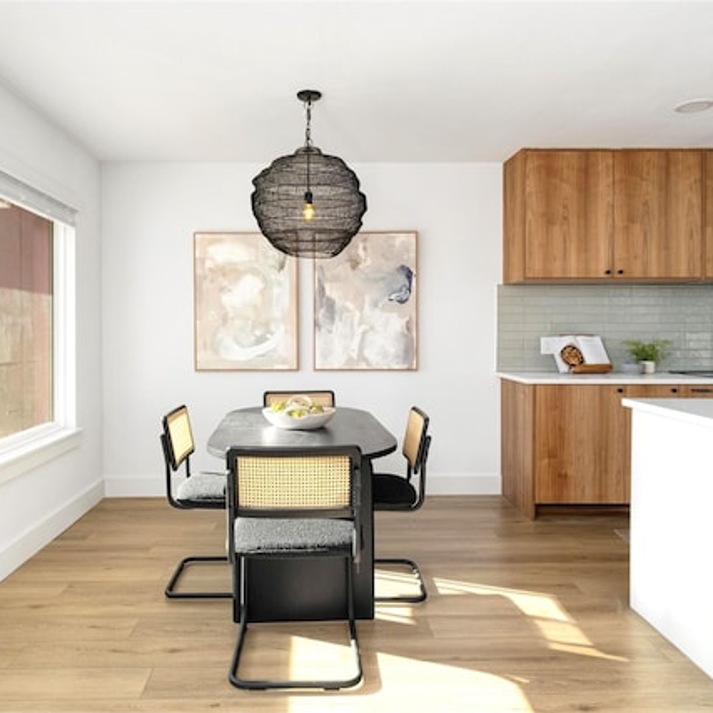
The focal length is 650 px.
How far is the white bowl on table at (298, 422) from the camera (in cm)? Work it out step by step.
Edges: (261, 414), (335, 413)
Actual size ≈ 32.9 cm
Size in pixels = √((335 - 261)² + (414 - 413)²) = 74 px
Distance = focal length · actual size / size in pixels = 650 · 32.9 / 74 = 289.0 cm
